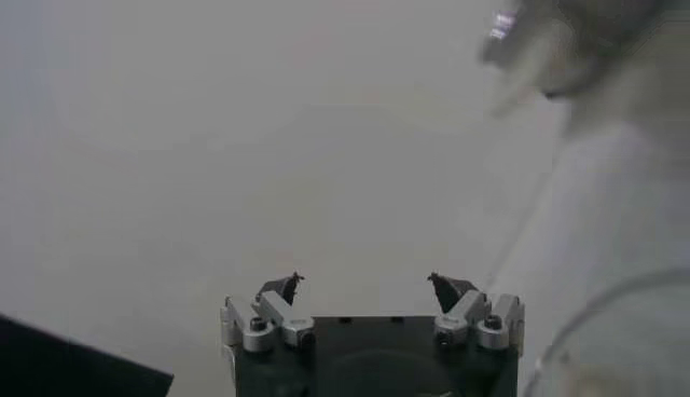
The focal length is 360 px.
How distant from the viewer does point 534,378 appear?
0.369m

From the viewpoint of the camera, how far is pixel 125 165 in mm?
659

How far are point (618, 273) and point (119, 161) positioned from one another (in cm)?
77.0

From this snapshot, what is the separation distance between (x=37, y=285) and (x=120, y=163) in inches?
11.04

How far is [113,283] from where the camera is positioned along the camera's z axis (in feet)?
2.161

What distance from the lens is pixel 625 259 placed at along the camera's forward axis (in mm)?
326

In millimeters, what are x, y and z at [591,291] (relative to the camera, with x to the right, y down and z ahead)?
(243, 91, 349)

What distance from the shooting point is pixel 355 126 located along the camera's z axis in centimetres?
64.3

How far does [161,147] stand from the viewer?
65.7 centimetres

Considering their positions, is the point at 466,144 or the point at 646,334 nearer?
the point at 646,334

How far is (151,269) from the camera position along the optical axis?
656 millimetres

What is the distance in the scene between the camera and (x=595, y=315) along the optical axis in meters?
0.330

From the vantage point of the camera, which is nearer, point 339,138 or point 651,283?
point 651,283

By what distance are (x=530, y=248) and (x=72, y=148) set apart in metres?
0.811

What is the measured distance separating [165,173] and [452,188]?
1.731 ft

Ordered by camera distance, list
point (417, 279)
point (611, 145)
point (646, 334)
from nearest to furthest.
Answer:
1. point (646, 334)
2. point (611, 145)
3. point (417, 279)

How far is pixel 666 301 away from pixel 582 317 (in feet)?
0.277

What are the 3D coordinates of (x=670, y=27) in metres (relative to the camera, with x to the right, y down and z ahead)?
(0.273, -0.145, 0.298)

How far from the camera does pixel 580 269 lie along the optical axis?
382mm

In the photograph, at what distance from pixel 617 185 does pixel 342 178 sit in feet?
1.313

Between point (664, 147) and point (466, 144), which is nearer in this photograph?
point (664, 147)

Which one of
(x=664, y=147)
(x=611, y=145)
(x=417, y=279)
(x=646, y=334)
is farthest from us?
(x=417, y=279)

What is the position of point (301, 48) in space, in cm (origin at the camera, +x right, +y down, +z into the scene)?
(-8.3, -27.8, 64.7)
